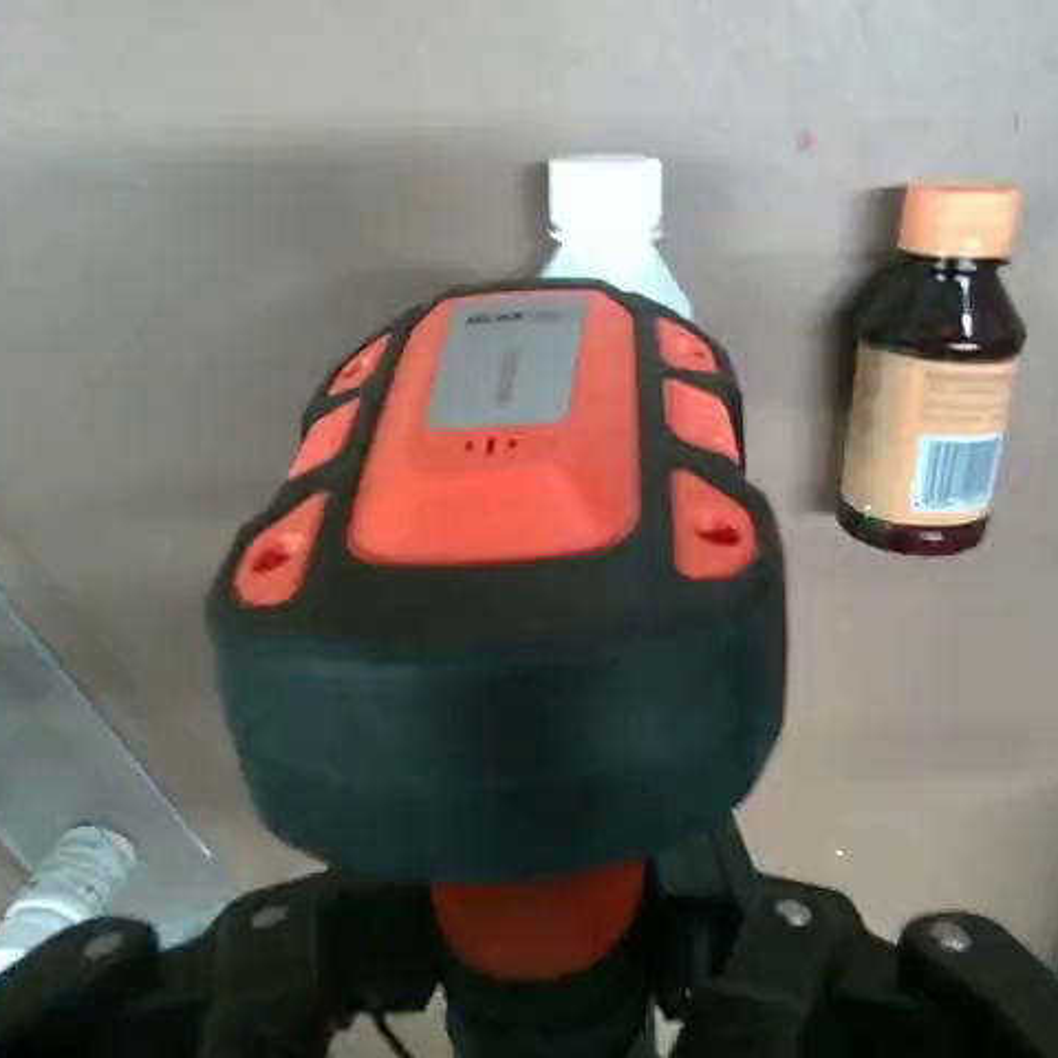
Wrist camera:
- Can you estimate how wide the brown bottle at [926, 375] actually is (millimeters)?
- 41 millimeters
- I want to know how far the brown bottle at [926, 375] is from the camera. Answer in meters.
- 0.223 meters
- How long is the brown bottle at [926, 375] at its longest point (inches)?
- 3.8 inches
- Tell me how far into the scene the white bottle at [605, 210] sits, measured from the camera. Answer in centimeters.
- 20.9 centimeters
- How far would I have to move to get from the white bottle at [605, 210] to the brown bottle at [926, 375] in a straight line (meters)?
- 0.094 meters
